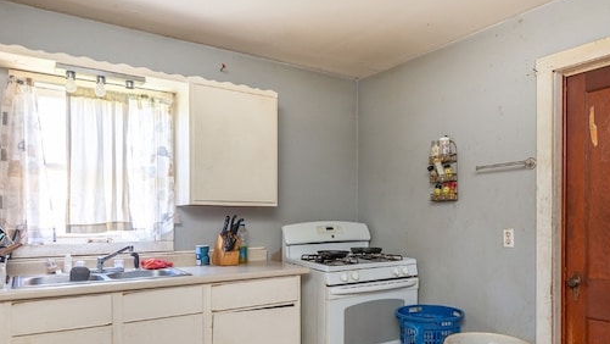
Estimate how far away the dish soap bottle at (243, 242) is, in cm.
314.8
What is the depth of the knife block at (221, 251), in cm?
299.0
